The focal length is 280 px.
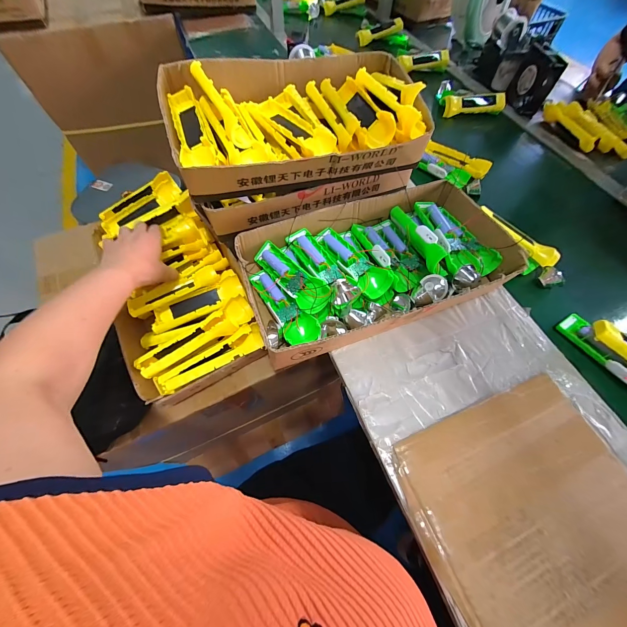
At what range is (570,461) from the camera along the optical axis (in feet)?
1.21

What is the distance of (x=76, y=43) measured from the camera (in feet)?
3.13

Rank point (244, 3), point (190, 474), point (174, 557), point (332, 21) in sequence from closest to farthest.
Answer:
point (174, 557) → point (190, 474) → point (244, 3) → point (332, 21)

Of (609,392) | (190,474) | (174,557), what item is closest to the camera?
(174,557)

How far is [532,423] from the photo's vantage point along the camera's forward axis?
0.39 metres

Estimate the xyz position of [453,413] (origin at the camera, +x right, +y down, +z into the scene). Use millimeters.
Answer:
(199, 142, 398)

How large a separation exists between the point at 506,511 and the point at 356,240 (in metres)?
0.44

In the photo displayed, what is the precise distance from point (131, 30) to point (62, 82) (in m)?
0.31

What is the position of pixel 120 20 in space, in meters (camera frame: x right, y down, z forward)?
(-0.658, -0.999, 0.959)

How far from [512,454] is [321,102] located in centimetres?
61.0

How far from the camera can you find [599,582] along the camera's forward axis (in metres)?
0.31

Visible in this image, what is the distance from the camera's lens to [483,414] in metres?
0.39

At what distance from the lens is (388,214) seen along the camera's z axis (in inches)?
21.52

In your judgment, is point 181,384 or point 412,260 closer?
point 181,384

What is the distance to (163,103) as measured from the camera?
0.43 meters

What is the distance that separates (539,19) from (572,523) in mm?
2453

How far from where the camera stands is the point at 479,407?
0.40 m

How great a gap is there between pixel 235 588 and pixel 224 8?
1.59 m

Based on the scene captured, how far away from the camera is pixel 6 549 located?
118 mm

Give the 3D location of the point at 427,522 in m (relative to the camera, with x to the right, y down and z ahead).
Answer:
(0.135, 0.247, 0.332)

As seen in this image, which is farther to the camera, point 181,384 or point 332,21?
point 332,21

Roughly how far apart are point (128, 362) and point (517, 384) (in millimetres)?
599

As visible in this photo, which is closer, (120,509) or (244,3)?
(120,509)
